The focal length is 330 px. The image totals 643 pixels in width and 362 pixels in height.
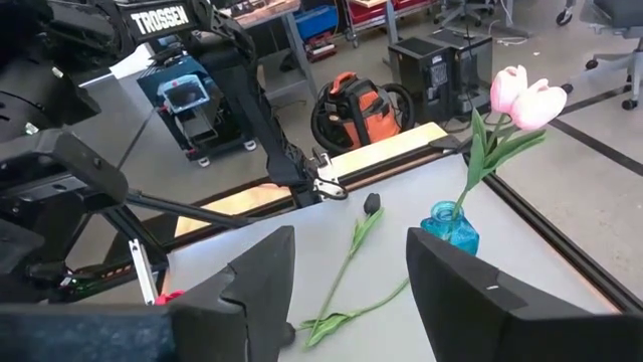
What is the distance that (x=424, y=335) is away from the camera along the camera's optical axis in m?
0.471

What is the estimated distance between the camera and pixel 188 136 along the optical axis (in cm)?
279.0

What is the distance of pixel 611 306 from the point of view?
1.407 feet

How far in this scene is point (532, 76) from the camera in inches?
98.54

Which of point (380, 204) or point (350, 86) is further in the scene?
point (350, 86)

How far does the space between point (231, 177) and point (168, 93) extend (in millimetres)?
774

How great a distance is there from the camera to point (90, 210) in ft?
0.597

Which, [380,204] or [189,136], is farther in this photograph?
[189,136]

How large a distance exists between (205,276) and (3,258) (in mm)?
521

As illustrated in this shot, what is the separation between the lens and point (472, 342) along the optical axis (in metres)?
0.068

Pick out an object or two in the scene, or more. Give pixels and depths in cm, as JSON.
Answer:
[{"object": "black tulip", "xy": [372, 201], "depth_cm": 66.9}]

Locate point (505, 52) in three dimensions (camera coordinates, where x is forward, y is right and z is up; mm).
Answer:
(2942, 1669, 1189)

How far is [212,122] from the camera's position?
9.235 ft

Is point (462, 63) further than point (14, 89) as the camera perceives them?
Yes

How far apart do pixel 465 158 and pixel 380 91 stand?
1.412 metres

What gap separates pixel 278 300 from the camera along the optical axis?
0.078 m

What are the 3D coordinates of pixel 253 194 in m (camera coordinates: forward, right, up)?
(0.855, -0.181, -0.029)

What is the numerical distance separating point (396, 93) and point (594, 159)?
1187 millimetres
